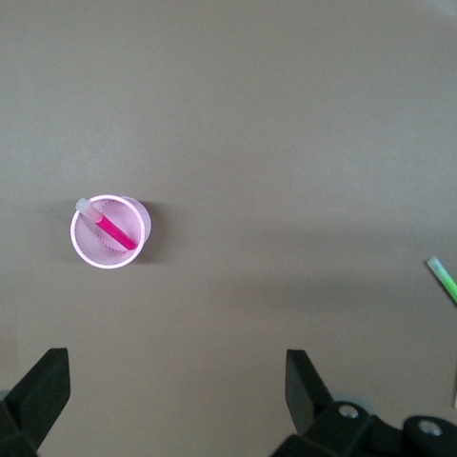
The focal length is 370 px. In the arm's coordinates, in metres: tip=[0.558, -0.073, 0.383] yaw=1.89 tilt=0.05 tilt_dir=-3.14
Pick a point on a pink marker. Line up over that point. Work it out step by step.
Pink marker: at (115, 230)
Spot straight below the gripper: (190, 263)
Error right in the image ≈ -0.097 m
Error up in the image ≈ 0.052 m
Image right, in the arm's axes = (cos(yaw), sin(yaw)) = (cos(1.89), sin(1.89)) = (-0.314, 0.949)
Image up, in the arm's axes = (-sin(yaw), cos(yaw)) = (-0.949, -0.314)
Move = error right × image right + error up × image up = -0.097 × (-0.314, 0.949) + 0.052 × (-0.949, -0.314) = (-0.019, -0.108) m
Goal = tip + move = (0.558, -0.073) + (-0.019, -0.108) = (0.539, -0.181) m
Distance to move = √((-0.019)² + (-0.108)²) = 0.110 m
Lined up before the move (within 0.02 m)? 0.110 ≥ 0.02, so no
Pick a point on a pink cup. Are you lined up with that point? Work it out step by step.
Pink cup: at (77, 244)
Spot straight below the gripper: (190, 263)
Error right in the image ≈ -0.137 m
Error up in the image ≈ 0.038 m
Image right, in the arm's axes = (cos(yaw), sin(yaw)) = (cos(1.89), sin(1.89)) = (-0.314, 0.949)
Image up, in the arm's axes = (-sin(yaw), cos(yaw)) = (-0.949, -0.314)
Move = error right × image right + error up × image up = -0.137 × (-0.314, 0.949) + 0.038 × (-0.949, -0.314) = (0.007, -0.142) m
Goal = tip + move = (0.558, -0.073) + (0.007, -0.142) = (0.565, -0.215) m
Distance to move = √(0.007² + (-0.142)²) = 0.142 m
Lined up (within 0.02 m)? 0.142 ≥ 0.02, so no
